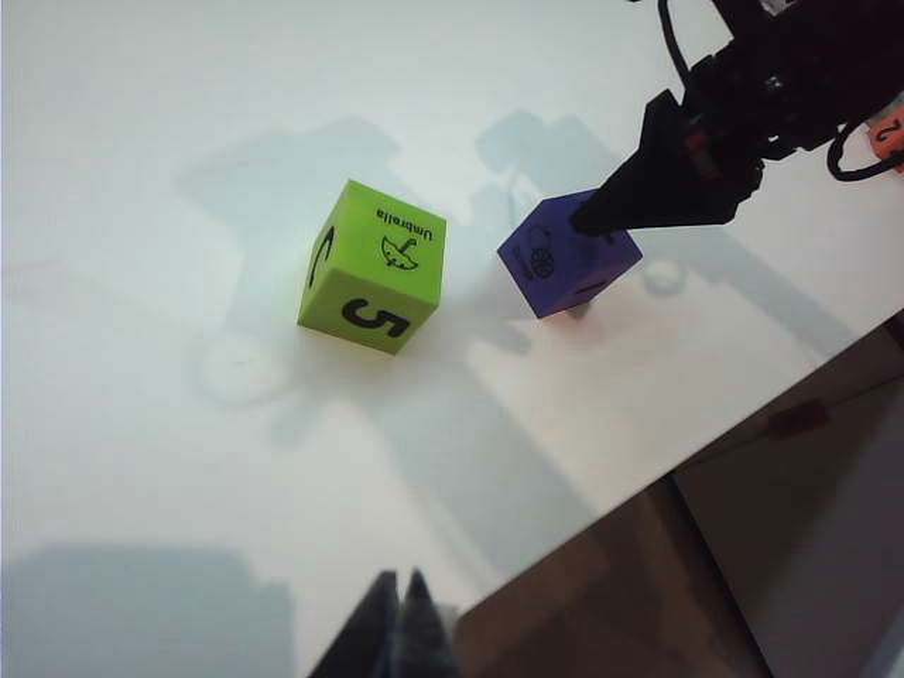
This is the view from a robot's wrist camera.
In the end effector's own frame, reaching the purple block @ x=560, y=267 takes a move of 6.0 centimeters to the right, 5.7 centimeters down and 26.5 centimeters forward.
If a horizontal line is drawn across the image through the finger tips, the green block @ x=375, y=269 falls above it.
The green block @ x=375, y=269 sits 18.6 centimeters from the gripper's fingertips.
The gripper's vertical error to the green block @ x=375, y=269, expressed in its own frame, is 2.3 centimeters down.
